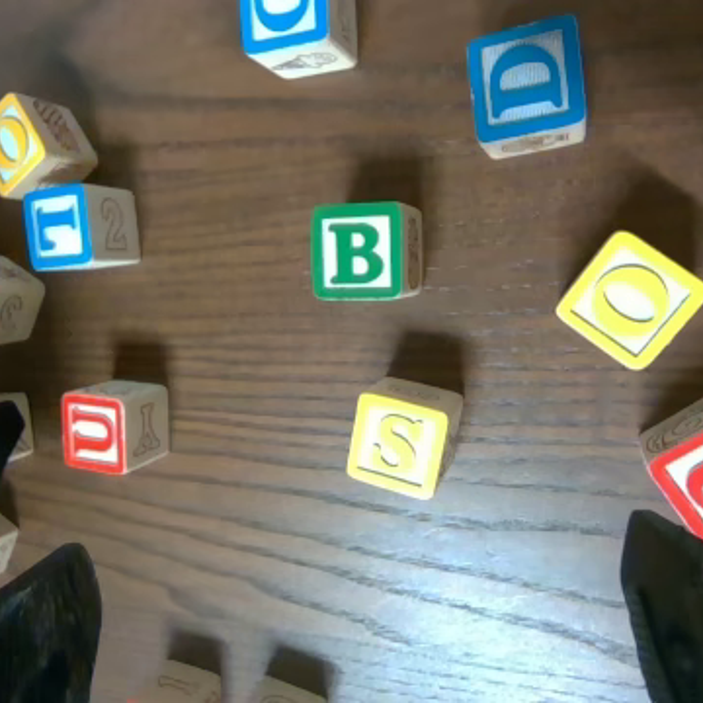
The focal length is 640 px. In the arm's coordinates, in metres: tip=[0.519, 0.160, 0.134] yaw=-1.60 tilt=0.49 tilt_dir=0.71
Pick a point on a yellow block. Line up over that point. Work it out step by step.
Yellow block: pixel (399, 440)
Spot straight below the gripper: (474, 420)
Gap right in the image ≈ -0.020 m
Gap up in the image ≈ -0.003 m
Image right, in the arm's axes = (cos(yaw), sin(yaw)) = (cos(-1.60), sin(-1.60)) = (-0.029, -1.000)
Image up, in the arm's axes = (-sin(yaw), cos(yaw)) = (1.000, -0.029)
Move = gap right × image right + gap up × image up = -0.020 × (-0.029, -1.000) + (-0.003) × (1.000, -0.029) = (-0.002, 0.020) m
Goal = tip + move = (0.519, 0.160) + (-0.002, 0.020) = (0.517, 0.180) m
Length of the move = √((-0.002)² + 0.020²) = 0.02010 m
Already lined up (within 0.02 m)? 0.02010 ≥ 0.02, so no
